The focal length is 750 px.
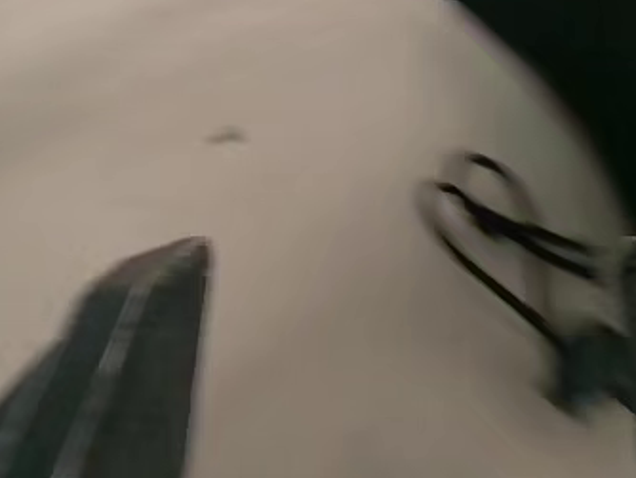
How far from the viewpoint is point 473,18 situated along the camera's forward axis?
20.1 cm

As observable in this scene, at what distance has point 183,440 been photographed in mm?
86

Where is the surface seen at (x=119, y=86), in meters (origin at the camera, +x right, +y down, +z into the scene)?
(-0.052, -0.040, 0.196)

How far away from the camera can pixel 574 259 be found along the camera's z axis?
0.164 meters

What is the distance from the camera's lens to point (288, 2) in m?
0.213

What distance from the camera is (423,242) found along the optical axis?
0.549 feet

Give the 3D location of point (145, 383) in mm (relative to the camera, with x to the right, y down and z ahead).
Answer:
(-17, 14, 74)

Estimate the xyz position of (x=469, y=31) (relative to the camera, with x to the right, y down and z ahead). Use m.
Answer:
(0.042, -0.058, 0.206)

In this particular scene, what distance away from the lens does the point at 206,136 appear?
18.6cm

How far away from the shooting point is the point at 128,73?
7.82 inches

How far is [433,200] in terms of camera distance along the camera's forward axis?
174 millimetres

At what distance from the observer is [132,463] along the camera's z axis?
70mm

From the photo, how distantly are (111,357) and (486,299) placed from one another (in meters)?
0.104
